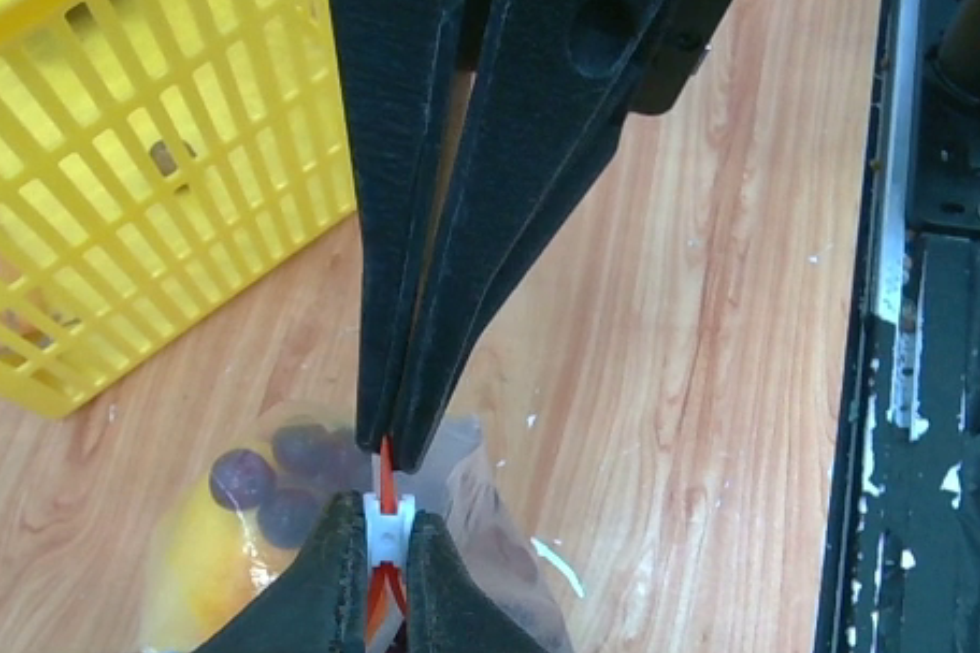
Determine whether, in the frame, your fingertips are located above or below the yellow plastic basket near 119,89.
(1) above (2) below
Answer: 2
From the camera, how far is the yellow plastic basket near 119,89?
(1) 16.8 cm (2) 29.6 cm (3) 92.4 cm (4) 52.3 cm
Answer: 2
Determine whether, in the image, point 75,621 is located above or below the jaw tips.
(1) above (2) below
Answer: 2
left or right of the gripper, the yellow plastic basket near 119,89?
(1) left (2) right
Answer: 1
